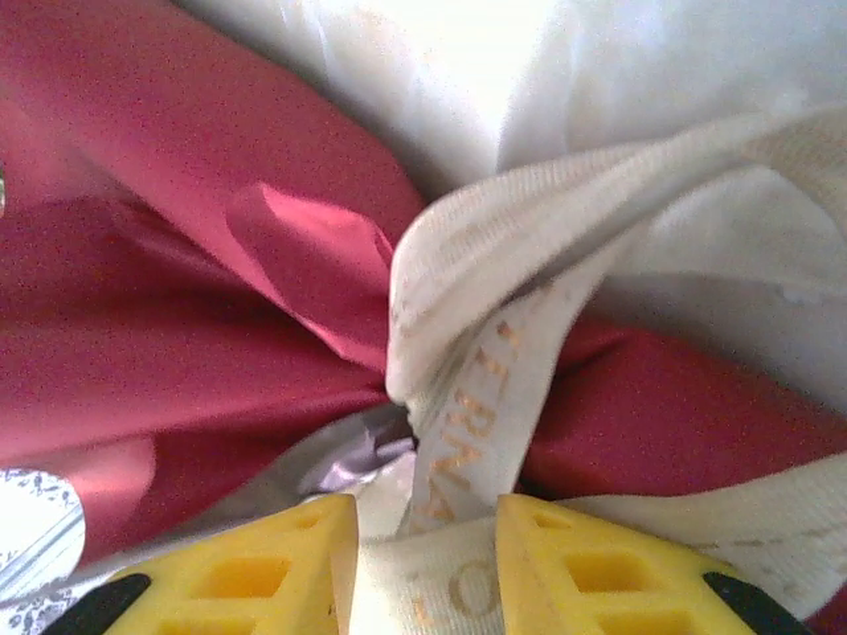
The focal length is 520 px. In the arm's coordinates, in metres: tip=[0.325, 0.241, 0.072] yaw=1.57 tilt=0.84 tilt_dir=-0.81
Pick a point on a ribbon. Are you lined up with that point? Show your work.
Ribbon: at (463, 438)
Where the gripper would land if lowered straight down: (457, 480)
Error right in the picture ≈ -0.003 m
Error up in the picture ≈ 0.003 m
Picture right, in the arm's axes = (cos(yaw), sin(yaw)) = (cos(1.57), sin(1.57)) = (0.001, 1.000)
Picture up, in the arm's axes = (-sin(yaw), cos(yaw)) = (-1.000, 0.001)
Move = error right × picture right + error up × picture up = -0.003 × (0.001, 1.000) + 0.003 × (-1.000, 0.001) = (-0.003, -0.003) m
Goal = tip + move = (0.325, 0.241) + (-0.003, -0.003) = (0.322, 0.238) m
Length of the move = √((-0.003)² + (-0.003)²) = 0.004 m
Lined up (within 0.02 m)? 0.004 < 0.02, so yes
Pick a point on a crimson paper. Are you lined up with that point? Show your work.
Crimson paper: at (159, 291)
Where the gripper would land if lowered straight down: (457, 480)
Error right in the picture ≈ -0.088 m
Error up in the picture ≈ -0.008 m (measured parallel to the ground, though from here the point appears above the landing spot)
Picture right, in the arm's axes = (cos(yaw), sin(yaw)) = (cos(1.57), sin(1.57)) = (0.001, 1.000)
Picture up, in the arm's axes = (-sin(yaw), cos(yaw)) = (-1.000, 0.001)
Move = error right × picture right + error up × picture up = -0.088 × (0.001, 1.000) + (-0.008) × (-1.000, 0.001) = (0.008, -0.088) m
Goal = tip + move = (0.325, 0.241) + (0.008, -0.088) = (0.333, 0.153) m
Length of the move = √(0.008² + (-0.088)²) = 0.088 m
Lined up (within 0.02 m)? 0.088 ≥ 0.02, so no
